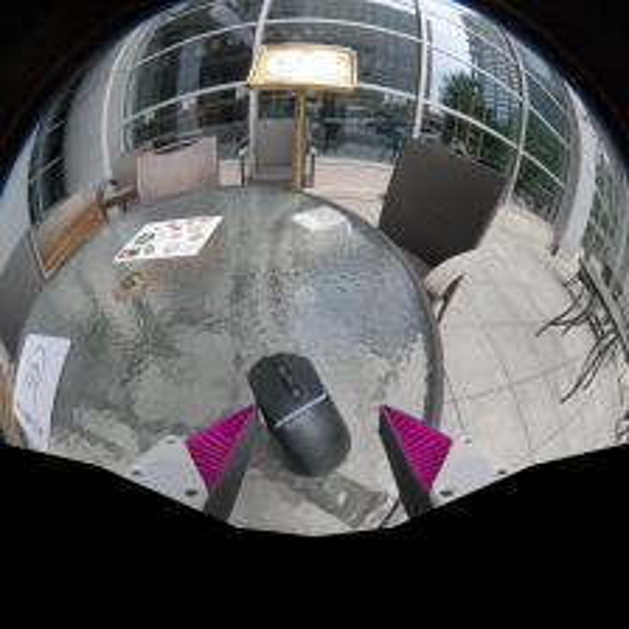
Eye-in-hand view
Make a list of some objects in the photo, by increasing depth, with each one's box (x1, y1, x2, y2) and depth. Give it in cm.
- black computer mouse: [247, 354, 351, 477]; 16.9 cm
- white paper with drawing: [112, 216, 222, 261]; 41.4 cm
- brown wicker chair: [379, 138, 508, 320]; 83.5 cm
- brown wicker chair: [138, 135, 219, 205]; 102.2 cm
- brown wicker chair: [239, 118, 317, 188]; 186.2 cm

